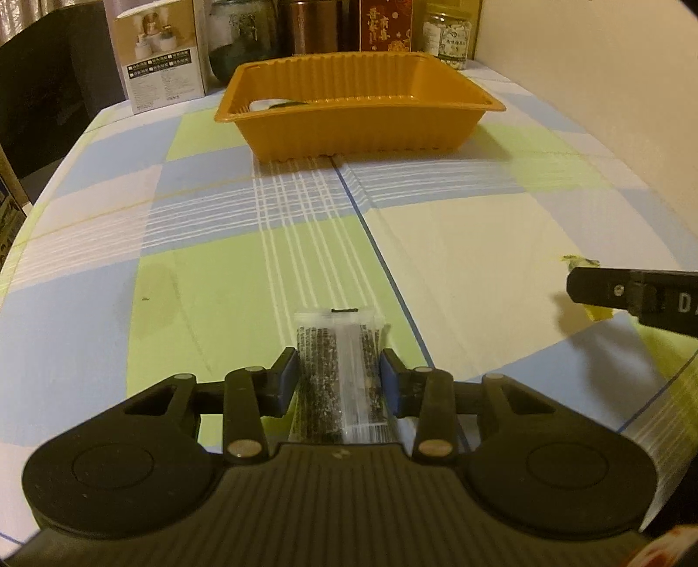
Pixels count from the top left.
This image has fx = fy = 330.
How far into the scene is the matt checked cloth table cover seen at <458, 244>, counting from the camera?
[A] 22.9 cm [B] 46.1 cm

[A]

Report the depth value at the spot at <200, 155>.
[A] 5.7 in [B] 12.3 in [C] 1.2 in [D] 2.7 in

[B]

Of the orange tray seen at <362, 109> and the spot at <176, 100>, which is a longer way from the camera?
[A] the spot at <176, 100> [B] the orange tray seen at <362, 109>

[A]

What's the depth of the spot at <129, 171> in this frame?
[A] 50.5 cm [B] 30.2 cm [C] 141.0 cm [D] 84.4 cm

[B]

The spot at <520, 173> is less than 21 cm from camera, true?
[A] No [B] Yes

[A]

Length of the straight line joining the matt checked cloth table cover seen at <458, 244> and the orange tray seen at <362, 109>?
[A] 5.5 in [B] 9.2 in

[A]

